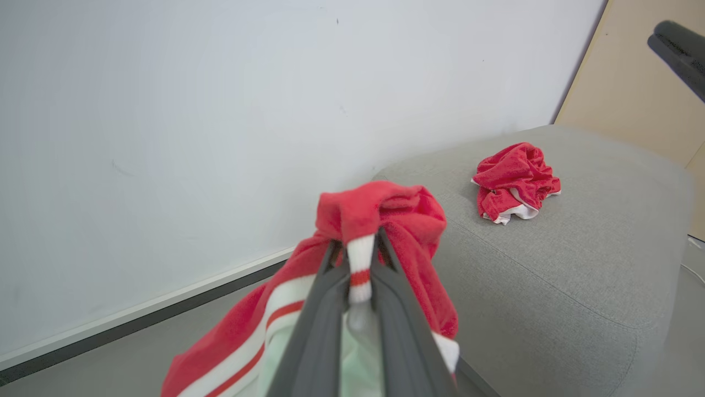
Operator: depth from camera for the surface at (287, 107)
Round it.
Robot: 0.54 meters
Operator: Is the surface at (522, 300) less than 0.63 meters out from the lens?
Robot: yes
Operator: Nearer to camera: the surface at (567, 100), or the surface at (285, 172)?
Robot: the surface at (285, 172)
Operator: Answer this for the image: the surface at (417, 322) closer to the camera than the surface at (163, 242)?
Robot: yes
